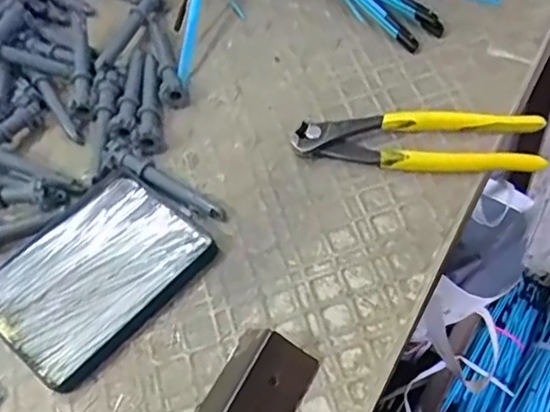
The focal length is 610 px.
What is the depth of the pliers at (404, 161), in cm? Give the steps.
Opposite edges: (295, 130), (543, 129)
True span across the view: about 16.3 cm
Span in the image = sqrt((543 - 295)^2 + (130 - 129)^2) = 248 px
Depth = focal length * true span / span in the image = 610 * 16.3 / 248 = 40.1 cm
